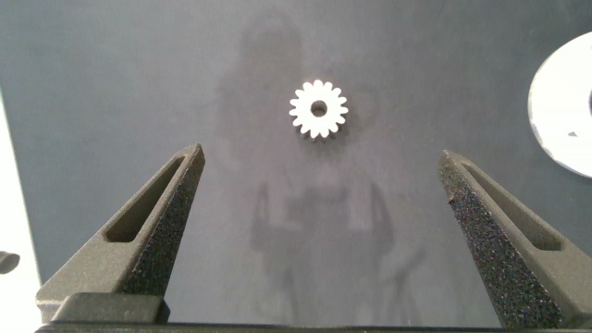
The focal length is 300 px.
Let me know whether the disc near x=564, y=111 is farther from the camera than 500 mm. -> No
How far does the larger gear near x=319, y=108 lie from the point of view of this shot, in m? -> About 0.281 m
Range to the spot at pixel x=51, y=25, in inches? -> About 12.4 in
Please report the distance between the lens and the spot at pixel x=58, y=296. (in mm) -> About 64 mm
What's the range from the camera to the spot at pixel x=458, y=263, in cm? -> About 28.3 cm
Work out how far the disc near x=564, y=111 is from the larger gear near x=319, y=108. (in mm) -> About 228 mm
